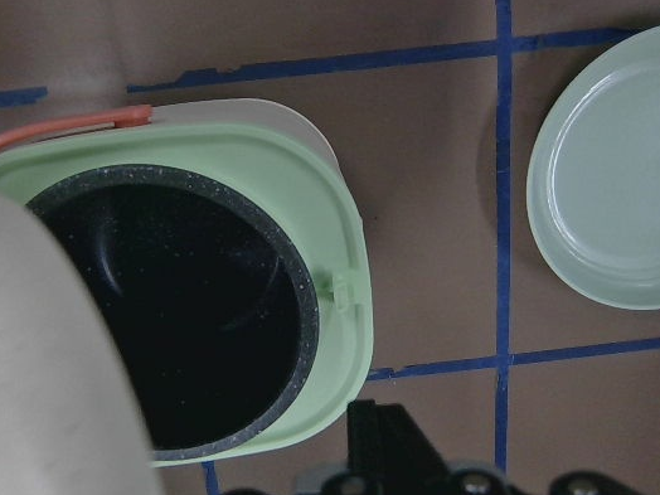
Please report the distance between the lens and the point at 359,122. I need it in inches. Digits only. 15.6
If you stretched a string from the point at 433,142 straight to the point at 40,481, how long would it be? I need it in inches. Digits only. 12.2
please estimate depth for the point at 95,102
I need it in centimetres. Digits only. 38.6
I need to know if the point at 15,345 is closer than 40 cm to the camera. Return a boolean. true
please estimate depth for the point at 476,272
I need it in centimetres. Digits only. 43.9
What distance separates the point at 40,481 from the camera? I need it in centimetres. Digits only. 17.9
